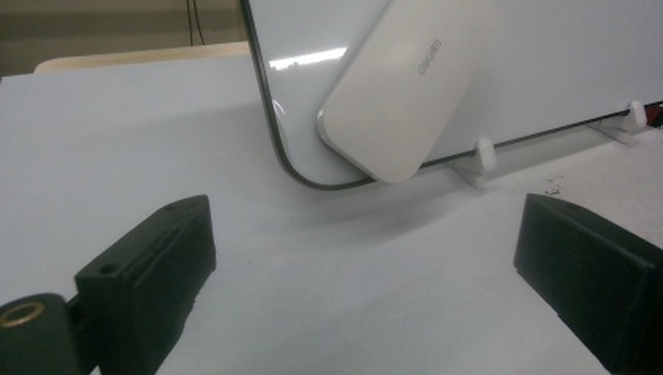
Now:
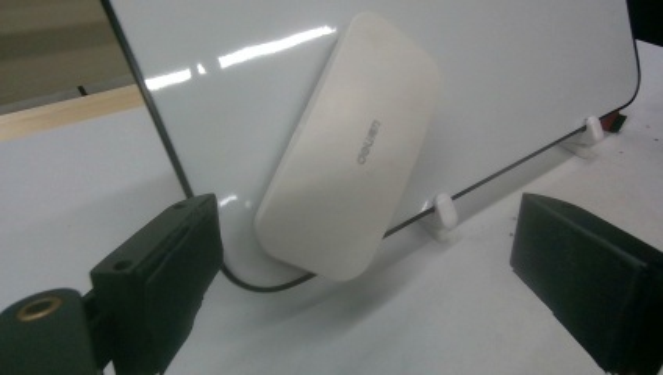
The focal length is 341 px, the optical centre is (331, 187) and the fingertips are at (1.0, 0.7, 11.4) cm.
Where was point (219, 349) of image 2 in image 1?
[264, 239]
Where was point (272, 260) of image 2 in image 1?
[328, 154]
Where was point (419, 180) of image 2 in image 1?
[464, 121]
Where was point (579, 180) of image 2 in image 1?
[618, 162]
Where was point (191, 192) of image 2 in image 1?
[269, 94]
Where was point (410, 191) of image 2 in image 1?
[454, 129]
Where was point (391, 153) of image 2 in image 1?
[448, 72]
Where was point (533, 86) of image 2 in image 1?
[581, 59]
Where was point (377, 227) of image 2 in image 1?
[427, 137]
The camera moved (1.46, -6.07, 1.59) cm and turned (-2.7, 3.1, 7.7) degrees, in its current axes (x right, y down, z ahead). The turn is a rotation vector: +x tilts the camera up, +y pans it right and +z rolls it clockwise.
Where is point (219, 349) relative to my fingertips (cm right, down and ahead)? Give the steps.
Match in image 1: (264, 239)
Lens distortion: small
Corrected for the turn = (264, 239) rotated by (2.7, -3.1, -7.7) degrees = (252, 233)
Disparity in y = 233 - 349 = -116 px
Pixels from centre = 233 - 187 = 46 px
Depth = (focal length * move down - pixels from centre * move ahead) / disparity = (341 * (-6.07) - 46 * 1.59) / (-116) = (-2069.87 - 73.14) / (-116) = -2143.01 / (-116) = 18.5 cm
Right of the camera = (x - centre x) * depth / focal length = (219 - 331) * 18.5 / 341 = -6.1 cm
Down from the camera = (y - centre y) * depth / focal length = (349 - 187) * 18.5 / 341 = 8.8 cm
From the fingertips = (right, down, depth) - fingertips = (-6.1, 8.8, 18.5) - (1.0, 0.7, 11.4) = (-7.1, 8.1, 7.1) cm
Between the fingers? no
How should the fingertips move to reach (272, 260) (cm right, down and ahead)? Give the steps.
Match in image 1: (328, 154)
Lens distortion: small
Corrected for the turn = (328, 154) rotated by (2.7, -3.1, -7.7) degrees = (304, 140)
Disparity in y = 140 - 260 = -120 px
Pixels from centre = 140 - 187 = -47 px
Depth = (focal length * move down - pixels from centre * move ahead) / disparity = (341 * (-6.07) - (-47) * 1.59) / (-120) = (-2069.87 - (-74.73)) / (-120) = -1995.14 / (-120) = 16.6 cm
Right of the camera = (x - centre x) * depth / focal length = (272 - 331) * 16.6 / 341 = -2.9 cm
Down from the camera = (y - centre y) * depth / focal length = (260 - 187) * 16.6 / 341 = 3.6 cm
From the fingertips = (right, down, depth) - fingertips = (-2.9, 3.6, 16.6) - (1.0, 0.7, 11.4) = (-3.9, 2.9, 5.2) cm
Between the fingers? no
